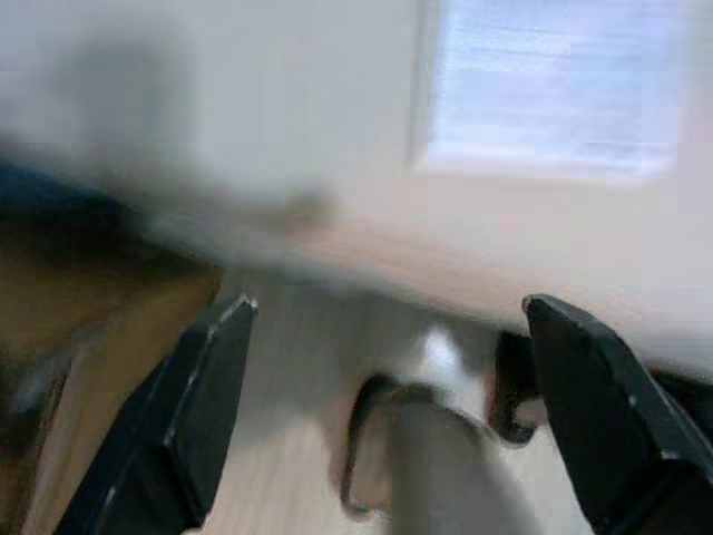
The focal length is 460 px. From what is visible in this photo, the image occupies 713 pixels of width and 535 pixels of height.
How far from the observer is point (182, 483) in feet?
0.232

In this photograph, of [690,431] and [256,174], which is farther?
[256,174]

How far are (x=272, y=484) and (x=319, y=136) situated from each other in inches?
22.17

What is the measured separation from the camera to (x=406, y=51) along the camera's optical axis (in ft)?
0.739

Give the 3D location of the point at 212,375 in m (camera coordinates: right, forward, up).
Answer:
(-0.026, 0.081, -0.019)

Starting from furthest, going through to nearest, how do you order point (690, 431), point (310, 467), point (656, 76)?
point (310, 467), point (656, 76), point (690, 431)

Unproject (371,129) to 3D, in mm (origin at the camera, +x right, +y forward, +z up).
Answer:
(6, 227, 68)

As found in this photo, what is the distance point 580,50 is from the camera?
0.220 metres

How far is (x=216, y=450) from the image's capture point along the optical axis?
3.23 inches

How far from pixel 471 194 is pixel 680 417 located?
0.559 feet

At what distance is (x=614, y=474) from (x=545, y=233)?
17.3 centimetres

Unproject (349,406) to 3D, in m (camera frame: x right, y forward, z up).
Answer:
(-0.015, 0.661, -0.204)

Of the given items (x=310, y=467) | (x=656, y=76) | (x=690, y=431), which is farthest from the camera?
(x=310, y=467)

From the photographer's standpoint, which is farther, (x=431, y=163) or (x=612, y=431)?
(x=431, y=163)

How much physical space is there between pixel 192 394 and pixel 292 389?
1.967 feet

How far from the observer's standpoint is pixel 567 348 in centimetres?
9.0

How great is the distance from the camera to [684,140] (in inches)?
8.35

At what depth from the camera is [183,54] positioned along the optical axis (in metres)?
0.233

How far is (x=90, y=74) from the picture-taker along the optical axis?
0.784 ft

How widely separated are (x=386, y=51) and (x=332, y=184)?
71 millimetres

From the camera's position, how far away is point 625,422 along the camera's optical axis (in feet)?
0.232

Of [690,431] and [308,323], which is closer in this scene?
[690,431]

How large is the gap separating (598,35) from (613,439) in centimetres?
21.7
